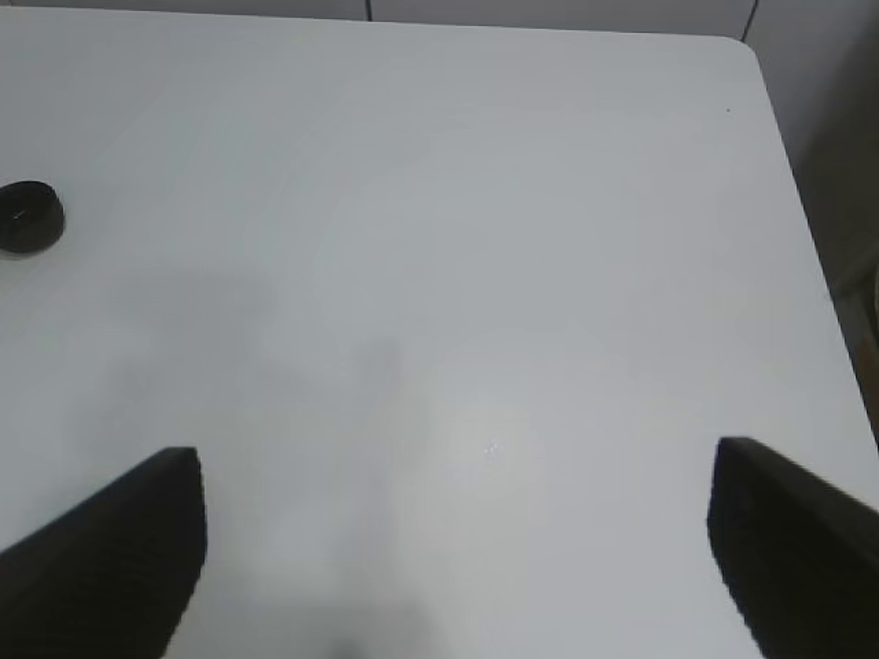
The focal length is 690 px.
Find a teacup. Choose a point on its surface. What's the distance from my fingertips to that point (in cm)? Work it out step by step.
Where the fingertips would meet: pixel (440, 484), depth ≈ 12.0 cm
Teacup: pixel (28, 218), depth ≈ 49.9 cm
Forward = object depth − fingertip depth = 49.9 − 12.0 = 37.9 cm
Right of the fingertips ≈ -29.6 cm
Down from the fingertips ≈ -9.4 cm
Total distance = √(forward² + right² + down²) = √(37.9² + (-29.6)² + (-9.4)²) = 49.0 cm
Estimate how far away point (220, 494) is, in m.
0.40
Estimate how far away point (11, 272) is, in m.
0.49
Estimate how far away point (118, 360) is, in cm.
45.2
